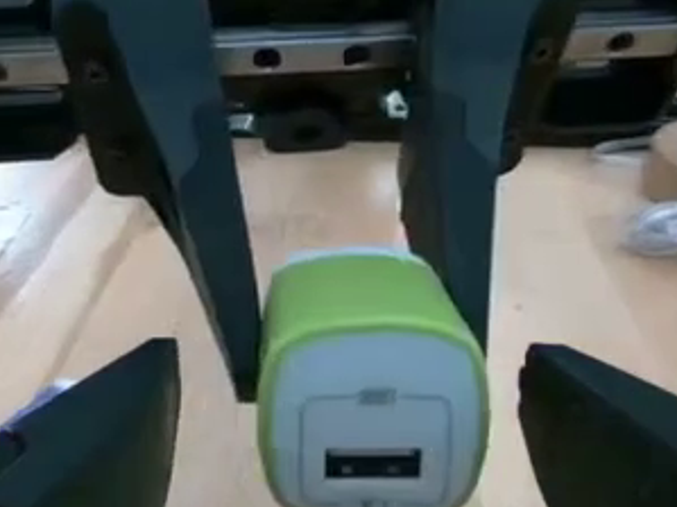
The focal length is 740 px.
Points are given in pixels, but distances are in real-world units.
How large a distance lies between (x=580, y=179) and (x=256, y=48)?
430mm

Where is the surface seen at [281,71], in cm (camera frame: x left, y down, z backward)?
(1.3, -4.2, -16.6)

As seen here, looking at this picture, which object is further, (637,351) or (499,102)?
(637,351)

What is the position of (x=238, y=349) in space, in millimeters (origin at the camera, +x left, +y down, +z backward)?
(17, 16, -119)

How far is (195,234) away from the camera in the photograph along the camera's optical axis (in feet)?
0.414

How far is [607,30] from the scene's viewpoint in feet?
0.546

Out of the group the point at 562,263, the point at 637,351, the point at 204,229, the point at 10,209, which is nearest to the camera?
the point at 204,229

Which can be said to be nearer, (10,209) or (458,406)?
(458,406)

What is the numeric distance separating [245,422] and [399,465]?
233 mm

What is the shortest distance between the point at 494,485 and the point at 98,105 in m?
0.220

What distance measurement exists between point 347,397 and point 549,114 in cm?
12.7

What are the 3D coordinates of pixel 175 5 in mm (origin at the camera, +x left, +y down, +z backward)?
(31, -47, -136)

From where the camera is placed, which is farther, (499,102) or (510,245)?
(510,245)

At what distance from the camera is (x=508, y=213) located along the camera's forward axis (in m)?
0.496

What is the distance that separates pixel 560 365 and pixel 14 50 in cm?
12.7

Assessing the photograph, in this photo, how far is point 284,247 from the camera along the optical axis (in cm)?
44.9

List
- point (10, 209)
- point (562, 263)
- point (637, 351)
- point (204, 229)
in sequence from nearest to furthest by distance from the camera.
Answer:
point (204, 229) → point (637, 351) → point (562, 263) → point (10, 209)

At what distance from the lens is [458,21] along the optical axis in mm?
142

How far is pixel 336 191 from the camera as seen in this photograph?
52.2 cm

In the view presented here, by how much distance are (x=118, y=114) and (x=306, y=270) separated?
61 mm

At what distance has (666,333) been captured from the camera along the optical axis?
386 mm

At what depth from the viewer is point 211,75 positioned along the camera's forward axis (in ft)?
0.443

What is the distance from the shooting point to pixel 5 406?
0.319m
